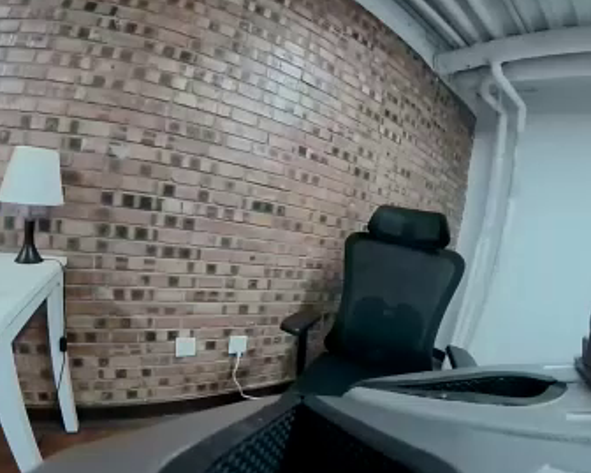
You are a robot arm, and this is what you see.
What is the depth value of the surface at column 159, row 104? Give it in centimetres.
93.3 cm

Say the depth of the surface at column 445, row 276. Give it in centimetres.
104.3 cm

How big is the depth gap between the surface at column 535, row 240 and the surface at column 257, row 120? Give it in centimetres.
57.0 cm

How much more distant than the surface at column 227, row 102 is the surface at column 503, row 101? Give it in centimetres.
76.5 cm

